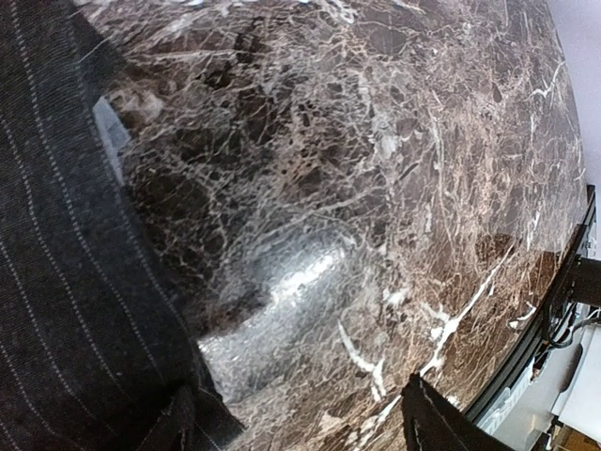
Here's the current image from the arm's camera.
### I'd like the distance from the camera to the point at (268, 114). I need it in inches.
4.8 in

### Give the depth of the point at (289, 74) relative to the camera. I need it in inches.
4.9 in

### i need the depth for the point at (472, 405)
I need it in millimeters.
239 mm

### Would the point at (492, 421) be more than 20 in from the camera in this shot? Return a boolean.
False

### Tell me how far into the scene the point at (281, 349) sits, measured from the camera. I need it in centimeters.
13.6 cm

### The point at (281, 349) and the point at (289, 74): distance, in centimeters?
11.8 cm

